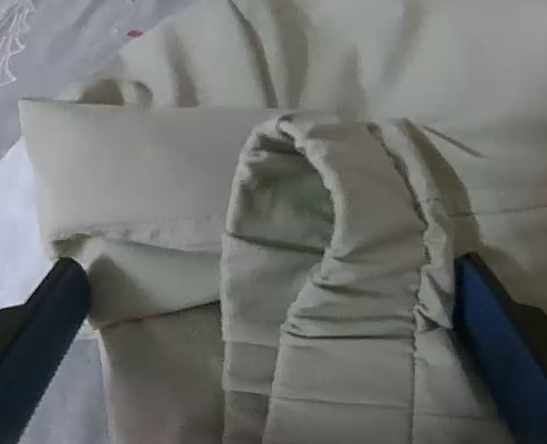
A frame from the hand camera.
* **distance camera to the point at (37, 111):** 11.3 centimetres.
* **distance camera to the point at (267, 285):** 10.1 centimetres.
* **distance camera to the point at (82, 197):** 10.7 centimetres.
